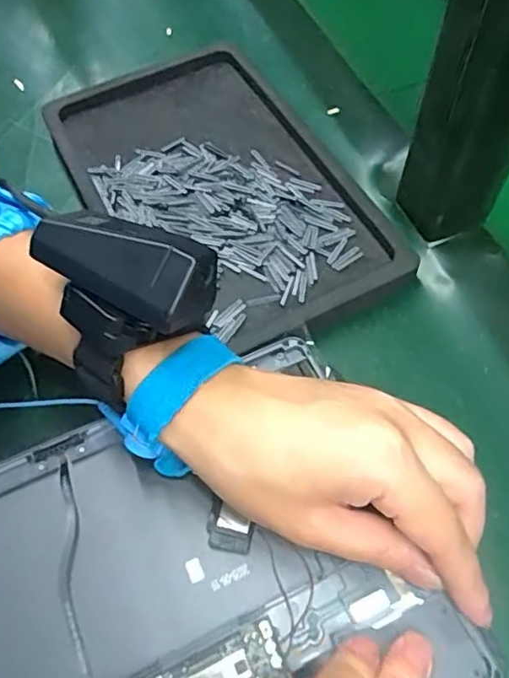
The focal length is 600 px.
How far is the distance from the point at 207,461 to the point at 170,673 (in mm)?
81

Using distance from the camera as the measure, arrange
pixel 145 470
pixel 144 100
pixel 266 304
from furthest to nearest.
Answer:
pixel 144 100, pixel 266 304, pixel 145 470

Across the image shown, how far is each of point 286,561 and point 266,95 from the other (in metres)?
0.32

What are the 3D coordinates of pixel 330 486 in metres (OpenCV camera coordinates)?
(0.027, 0.051, 0.211)

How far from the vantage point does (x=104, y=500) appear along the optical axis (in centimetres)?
27.4

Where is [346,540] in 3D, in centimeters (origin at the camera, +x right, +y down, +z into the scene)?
(3.5, 7.5, 22.8)

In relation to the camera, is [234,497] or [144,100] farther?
[144,100]

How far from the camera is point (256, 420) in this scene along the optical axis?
0.739ft

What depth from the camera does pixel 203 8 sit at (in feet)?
1.66

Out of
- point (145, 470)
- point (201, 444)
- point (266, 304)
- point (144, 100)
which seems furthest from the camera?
point (144, 100)

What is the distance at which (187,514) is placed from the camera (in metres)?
0.27

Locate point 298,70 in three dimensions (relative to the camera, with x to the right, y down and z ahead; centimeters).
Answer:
(3.4, -21.1, 45.1)

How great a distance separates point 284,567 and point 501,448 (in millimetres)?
130

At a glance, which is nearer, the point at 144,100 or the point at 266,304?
the point at 266,304

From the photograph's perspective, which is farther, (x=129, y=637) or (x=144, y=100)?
(x=144, y=100)

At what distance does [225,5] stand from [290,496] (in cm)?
45.4

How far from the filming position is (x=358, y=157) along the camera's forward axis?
406 mm

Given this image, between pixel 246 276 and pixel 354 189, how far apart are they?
9.0 cm

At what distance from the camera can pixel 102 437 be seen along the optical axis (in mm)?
284

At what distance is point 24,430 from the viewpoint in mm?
322

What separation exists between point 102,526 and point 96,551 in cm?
1.0

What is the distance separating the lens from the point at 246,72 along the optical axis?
16.93 inches

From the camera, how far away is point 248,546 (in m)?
0.26
